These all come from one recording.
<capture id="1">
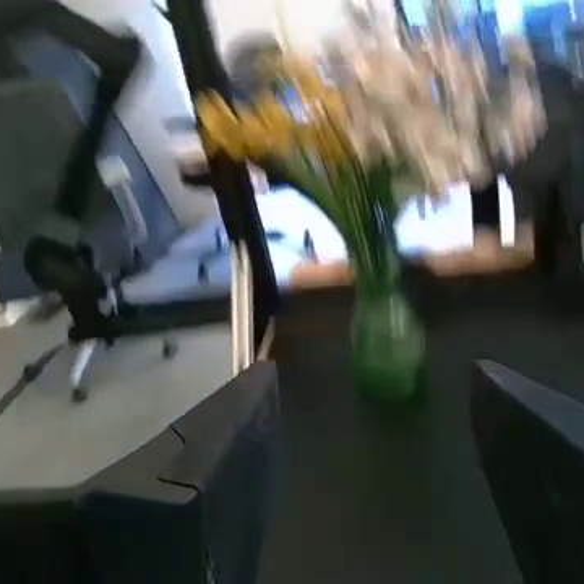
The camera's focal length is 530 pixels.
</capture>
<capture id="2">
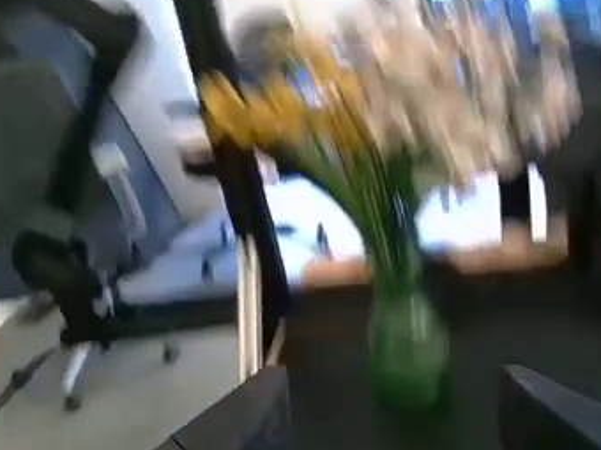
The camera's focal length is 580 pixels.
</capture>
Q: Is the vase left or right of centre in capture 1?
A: Right.
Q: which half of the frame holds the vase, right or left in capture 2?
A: Right.
